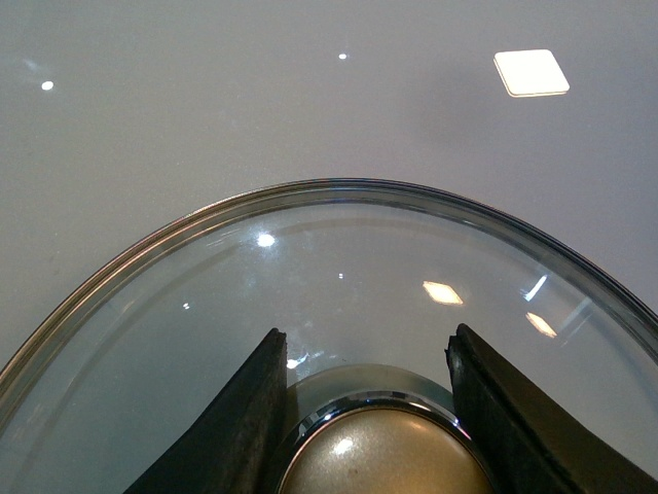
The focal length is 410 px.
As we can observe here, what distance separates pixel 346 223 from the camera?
18.3 cm

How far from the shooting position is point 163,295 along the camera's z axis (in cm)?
16.9

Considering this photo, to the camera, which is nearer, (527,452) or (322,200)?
(527,452)

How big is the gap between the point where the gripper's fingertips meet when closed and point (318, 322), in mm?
67

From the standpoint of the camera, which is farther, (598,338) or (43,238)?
(43,238)

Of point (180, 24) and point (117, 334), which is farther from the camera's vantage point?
point (180, 24)

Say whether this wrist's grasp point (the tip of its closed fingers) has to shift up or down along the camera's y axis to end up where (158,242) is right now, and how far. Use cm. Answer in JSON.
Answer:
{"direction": "up", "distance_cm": 2.6}

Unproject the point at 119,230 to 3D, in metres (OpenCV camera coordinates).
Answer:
(-0.098, -0.011, 0.192)

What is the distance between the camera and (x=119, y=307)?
0.163 meters

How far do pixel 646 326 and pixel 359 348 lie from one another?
0.106 meters

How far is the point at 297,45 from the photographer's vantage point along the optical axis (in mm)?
265

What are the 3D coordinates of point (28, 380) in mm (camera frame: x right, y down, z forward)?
(-104, 44, 142)

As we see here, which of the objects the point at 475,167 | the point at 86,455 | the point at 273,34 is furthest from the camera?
the point at 273,34

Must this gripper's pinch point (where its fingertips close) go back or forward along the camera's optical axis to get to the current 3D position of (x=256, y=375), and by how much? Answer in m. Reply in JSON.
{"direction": "back", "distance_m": 0.025}

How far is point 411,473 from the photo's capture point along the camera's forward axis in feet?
0.240

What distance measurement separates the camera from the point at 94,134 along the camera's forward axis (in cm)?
22.7

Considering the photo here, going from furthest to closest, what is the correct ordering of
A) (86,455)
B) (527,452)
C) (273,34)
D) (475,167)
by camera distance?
(273,34) > (475,167) > (86,455) > (527,452)

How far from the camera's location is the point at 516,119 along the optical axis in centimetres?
22.8

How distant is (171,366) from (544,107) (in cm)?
23.7

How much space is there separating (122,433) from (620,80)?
0.317 meters

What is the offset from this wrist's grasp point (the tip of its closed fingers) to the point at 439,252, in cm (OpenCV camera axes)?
(3.9, -2.2, 7.6)

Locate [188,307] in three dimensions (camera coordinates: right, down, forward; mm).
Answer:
(-57, 22, 169)

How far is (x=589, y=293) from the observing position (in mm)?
162

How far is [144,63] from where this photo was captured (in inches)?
10.17

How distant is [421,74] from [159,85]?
0.520ft

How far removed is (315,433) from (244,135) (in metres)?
0.183

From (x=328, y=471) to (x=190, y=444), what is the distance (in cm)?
2.5
